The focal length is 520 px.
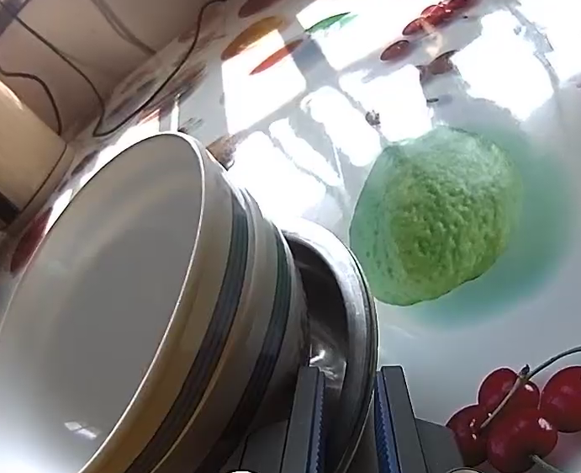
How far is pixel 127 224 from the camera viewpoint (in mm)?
167

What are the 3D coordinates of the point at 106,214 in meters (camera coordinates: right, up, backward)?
(-0.063, 0.008, -0.170)

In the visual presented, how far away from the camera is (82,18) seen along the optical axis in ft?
2.176

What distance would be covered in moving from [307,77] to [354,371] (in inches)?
9.78

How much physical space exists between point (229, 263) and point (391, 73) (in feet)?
0.662

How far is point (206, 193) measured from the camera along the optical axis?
109 mm

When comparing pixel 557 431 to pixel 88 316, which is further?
pixel 88 316

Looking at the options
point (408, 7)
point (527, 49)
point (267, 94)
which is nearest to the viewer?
point (527, 49)

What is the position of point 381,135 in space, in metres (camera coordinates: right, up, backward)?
(0.043, 0.048, -0.241)

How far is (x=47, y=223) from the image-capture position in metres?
0.519

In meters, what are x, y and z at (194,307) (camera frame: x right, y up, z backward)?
(-0.018, -0.013, -0.097)

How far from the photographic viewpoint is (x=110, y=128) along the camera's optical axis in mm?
583

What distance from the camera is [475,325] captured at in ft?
0.499

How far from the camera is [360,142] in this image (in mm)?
249

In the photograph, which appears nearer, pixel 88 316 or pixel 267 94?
pixel 88 316

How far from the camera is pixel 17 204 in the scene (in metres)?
0.575

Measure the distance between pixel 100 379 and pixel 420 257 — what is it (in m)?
0.119

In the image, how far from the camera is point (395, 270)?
187 millimetres

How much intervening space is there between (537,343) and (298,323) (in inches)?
2.76

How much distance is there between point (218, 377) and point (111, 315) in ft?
0.263

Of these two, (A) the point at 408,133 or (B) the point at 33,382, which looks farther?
(A) the point at 408,133

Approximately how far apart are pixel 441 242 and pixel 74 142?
2.064 ft

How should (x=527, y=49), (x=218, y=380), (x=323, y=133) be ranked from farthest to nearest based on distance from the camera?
1. (x=323, y=133)
2. (x=527, y=49)
3. (x=218, y=380)
